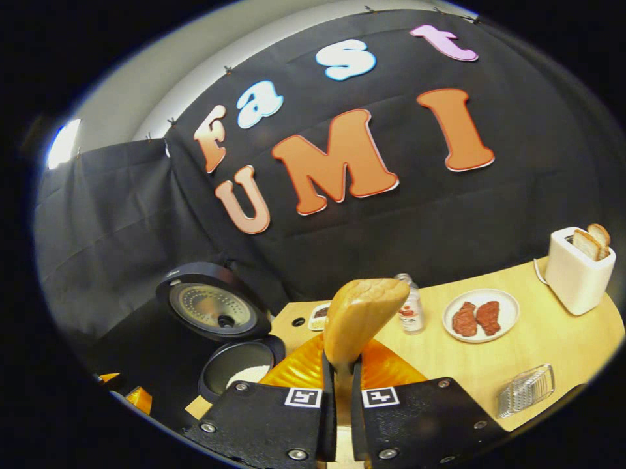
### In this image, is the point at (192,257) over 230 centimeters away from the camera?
No

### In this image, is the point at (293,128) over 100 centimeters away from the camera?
No

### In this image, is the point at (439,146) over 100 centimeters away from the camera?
No

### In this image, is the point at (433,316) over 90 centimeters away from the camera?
No

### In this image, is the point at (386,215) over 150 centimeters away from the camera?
No

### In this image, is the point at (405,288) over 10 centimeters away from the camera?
No

